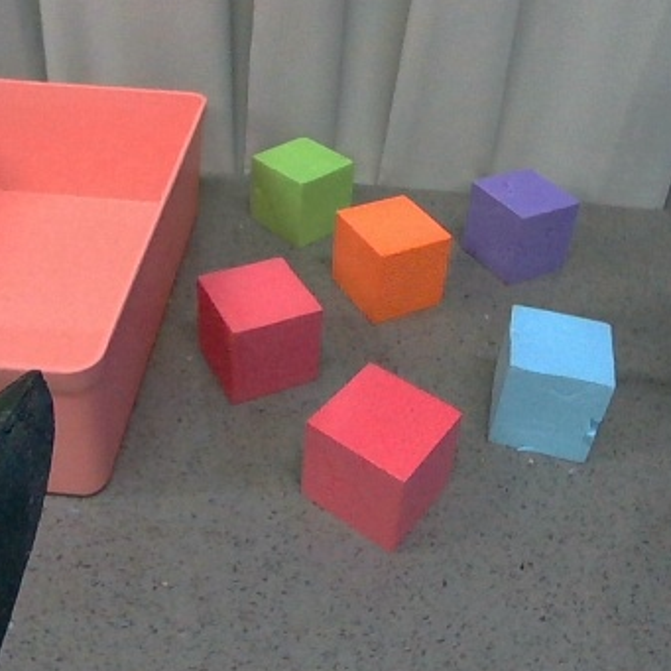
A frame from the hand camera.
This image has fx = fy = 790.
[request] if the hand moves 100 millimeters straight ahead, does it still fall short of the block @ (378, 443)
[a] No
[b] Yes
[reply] [b]
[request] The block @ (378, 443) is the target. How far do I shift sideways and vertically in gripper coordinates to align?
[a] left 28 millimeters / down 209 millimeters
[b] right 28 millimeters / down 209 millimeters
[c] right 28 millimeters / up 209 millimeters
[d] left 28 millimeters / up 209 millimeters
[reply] [b]
